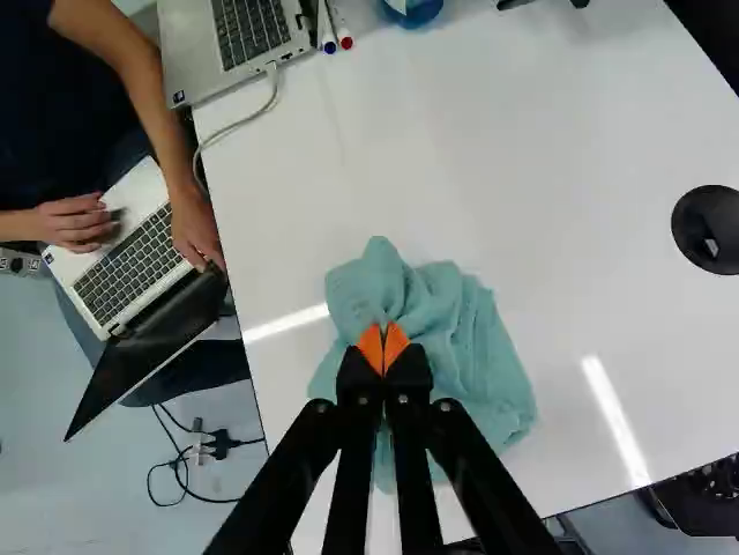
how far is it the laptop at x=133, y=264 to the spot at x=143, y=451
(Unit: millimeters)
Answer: 1159 millimeters
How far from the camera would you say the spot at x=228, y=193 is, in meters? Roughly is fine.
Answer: 0.35 meters
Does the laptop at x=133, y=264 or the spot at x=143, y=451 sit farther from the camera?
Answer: The spot at x=143, y=451
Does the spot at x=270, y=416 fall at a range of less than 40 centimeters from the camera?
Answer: Yes
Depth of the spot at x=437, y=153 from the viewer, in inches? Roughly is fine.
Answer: 12 inches
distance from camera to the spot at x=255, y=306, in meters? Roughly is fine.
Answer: 0.32 meters
